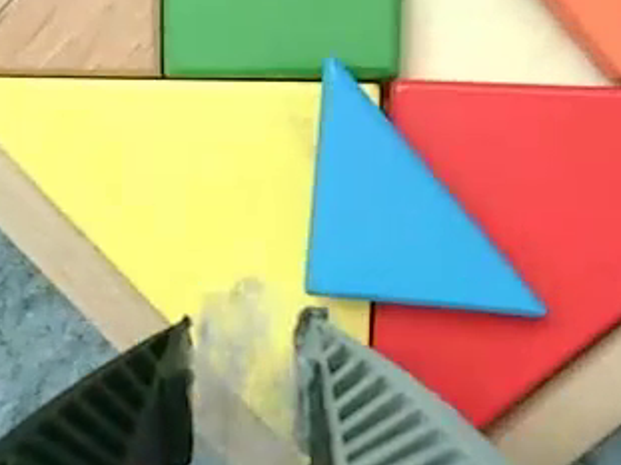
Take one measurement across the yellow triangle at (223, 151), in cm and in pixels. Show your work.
Actual size ≈ 4.1 cm
Edge pixels: (110, 260), (298, 81)
Size in pixels = √((298 − 110)² + (260 − 81)²) = 260 px
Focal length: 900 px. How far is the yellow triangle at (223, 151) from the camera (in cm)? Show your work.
Depth = focal length × actual size ÷ size in pixels = 900 × 4.1 ÷ 260 = 14.2 cm
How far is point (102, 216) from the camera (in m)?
0.14
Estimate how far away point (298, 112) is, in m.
0.14
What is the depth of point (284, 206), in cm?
13.8
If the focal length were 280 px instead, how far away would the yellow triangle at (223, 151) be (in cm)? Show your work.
Depth = focal length × actual size ÷ size in pixels = 280 × 4.1 ÷ 260 = 4.4 cm
